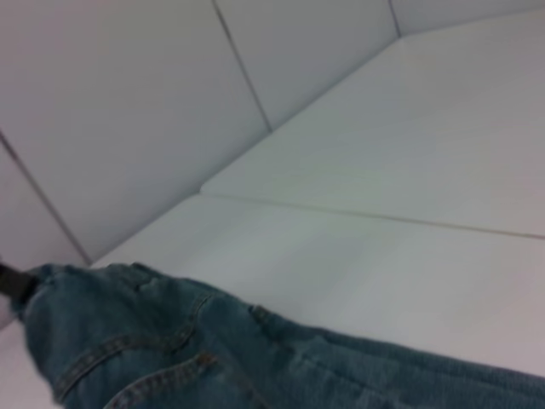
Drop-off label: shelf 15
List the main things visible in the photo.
Blue denim garment, white surface, pale panelled wall
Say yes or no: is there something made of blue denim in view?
Yes, a blue denim garment lies along the bottom of the photo.
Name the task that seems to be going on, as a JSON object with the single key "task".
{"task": "handling a denim garment on a white surface"}
Work out which of point (451, 377) and point (318, 355) is closer to the camera.
point (451, 377)
Which object lies further away from the lens, the pale panelled wall at pixel (129, 102) or point (453, 246)?
pale panelled wall at pixel (129, 102)
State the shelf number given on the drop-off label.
The drop-off label gives shelf 15.
Range to point (447, 98) in mm? Digits only.
707
